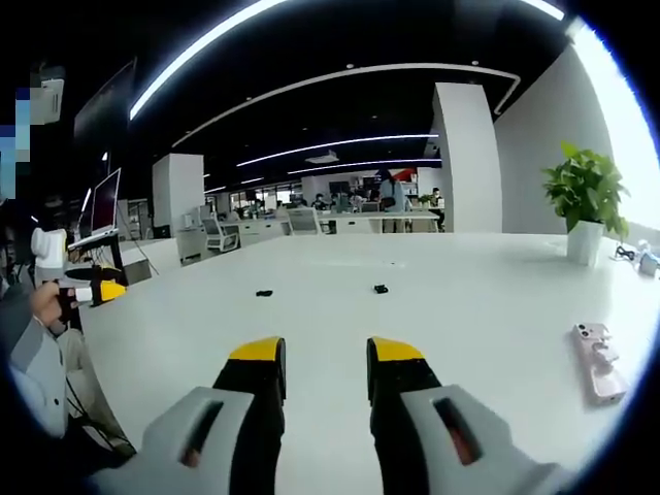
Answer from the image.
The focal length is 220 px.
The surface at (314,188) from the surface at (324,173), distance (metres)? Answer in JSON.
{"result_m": 0.45}
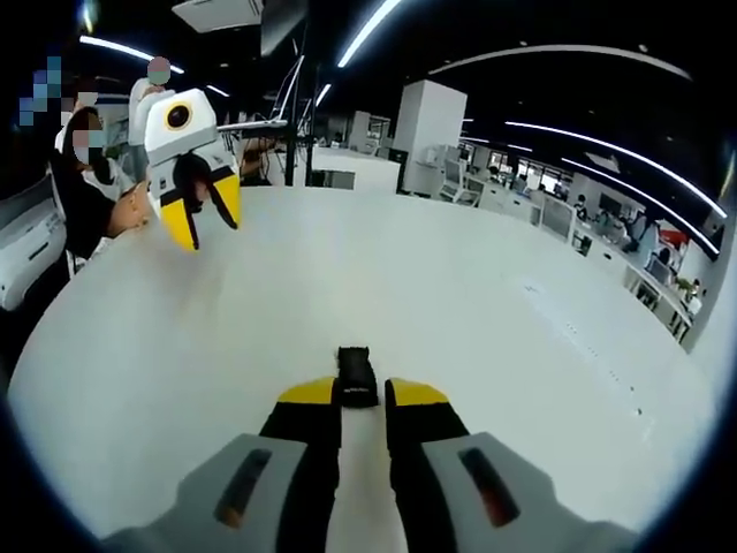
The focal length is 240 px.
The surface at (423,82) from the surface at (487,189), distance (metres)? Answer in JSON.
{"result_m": 2.43}
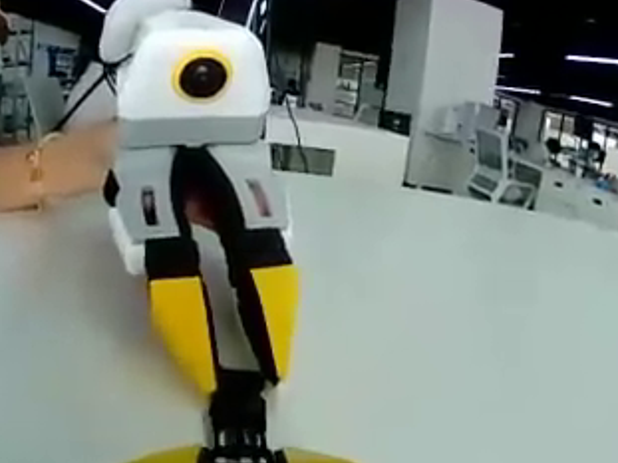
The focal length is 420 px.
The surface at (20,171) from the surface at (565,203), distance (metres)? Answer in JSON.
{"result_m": 2.77}
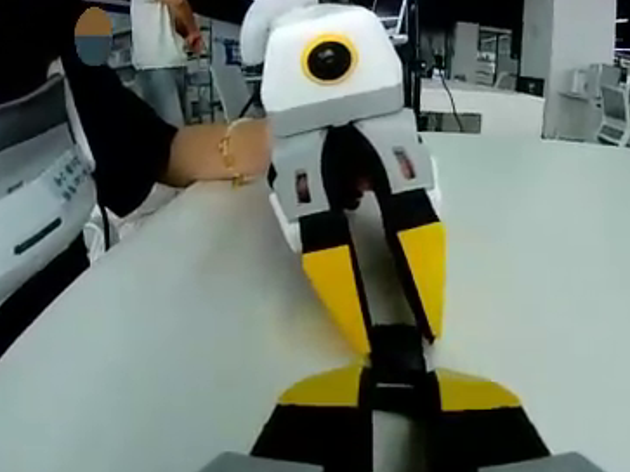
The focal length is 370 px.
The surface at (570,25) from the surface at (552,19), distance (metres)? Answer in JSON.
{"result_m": 0.23}
